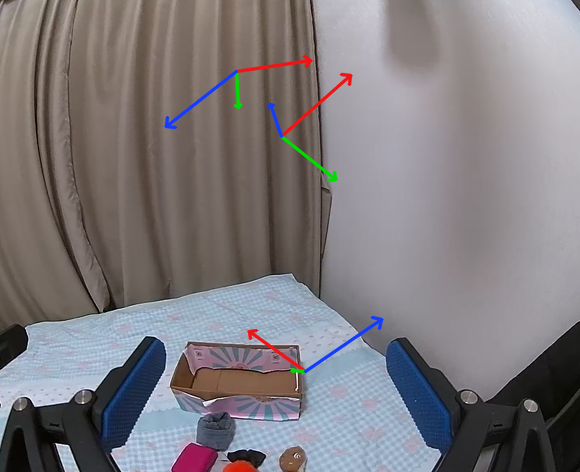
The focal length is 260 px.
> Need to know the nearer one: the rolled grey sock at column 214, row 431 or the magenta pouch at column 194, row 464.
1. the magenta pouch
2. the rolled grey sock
1
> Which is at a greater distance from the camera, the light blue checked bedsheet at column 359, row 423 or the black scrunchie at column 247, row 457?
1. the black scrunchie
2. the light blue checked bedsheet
2
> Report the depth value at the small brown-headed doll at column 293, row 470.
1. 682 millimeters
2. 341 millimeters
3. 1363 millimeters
2
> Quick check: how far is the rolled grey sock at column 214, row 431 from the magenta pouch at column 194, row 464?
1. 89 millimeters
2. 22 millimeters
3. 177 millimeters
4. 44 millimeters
1
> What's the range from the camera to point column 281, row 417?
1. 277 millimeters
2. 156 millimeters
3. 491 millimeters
3
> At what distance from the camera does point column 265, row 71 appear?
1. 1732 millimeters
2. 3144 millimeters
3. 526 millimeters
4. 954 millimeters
4
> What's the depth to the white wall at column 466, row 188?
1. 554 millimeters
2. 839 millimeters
1
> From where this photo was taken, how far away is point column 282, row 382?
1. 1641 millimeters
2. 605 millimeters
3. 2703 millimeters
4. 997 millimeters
2
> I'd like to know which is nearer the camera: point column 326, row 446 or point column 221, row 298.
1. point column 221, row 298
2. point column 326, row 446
2
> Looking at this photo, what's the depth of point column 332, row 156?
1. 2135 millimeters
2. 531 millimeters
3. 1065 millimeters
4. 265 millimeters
3
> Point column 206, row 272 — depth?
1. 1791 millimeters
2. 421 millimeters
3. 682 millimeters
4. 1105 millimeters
4
